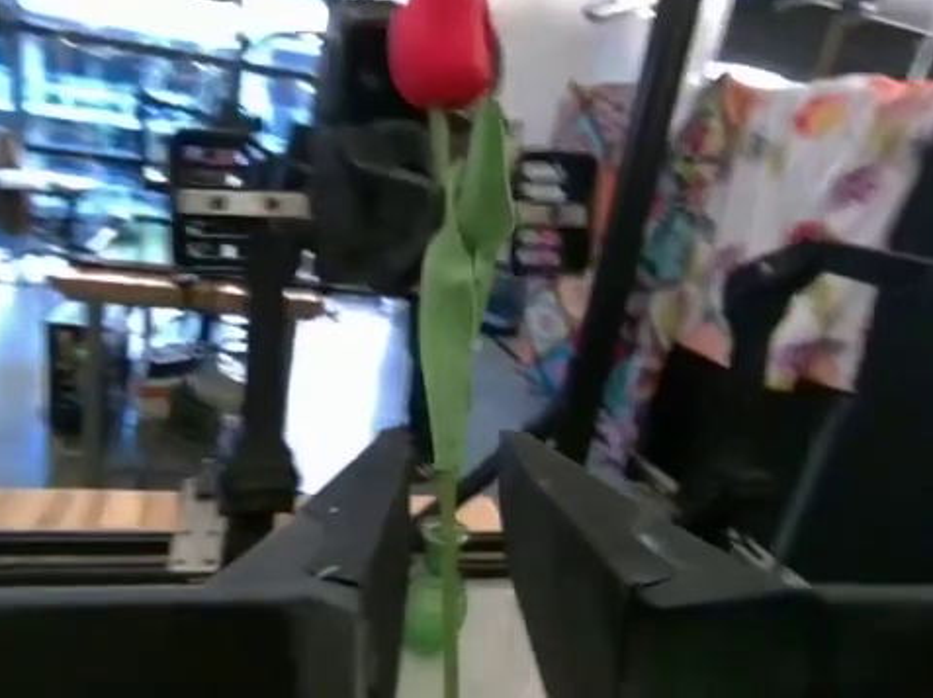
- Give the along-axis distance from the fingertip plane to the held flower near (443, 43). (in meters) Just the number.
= 0.110
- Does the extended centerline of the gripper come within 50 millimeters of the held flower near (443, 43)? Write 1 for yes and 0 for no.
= 0
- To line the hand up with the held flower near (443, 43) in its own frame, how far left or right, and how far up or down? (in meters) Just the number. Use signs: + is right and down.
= 0.003, -0.077
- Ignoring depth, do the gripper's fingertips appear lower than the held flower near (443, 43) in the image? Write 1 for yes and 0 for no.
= 1
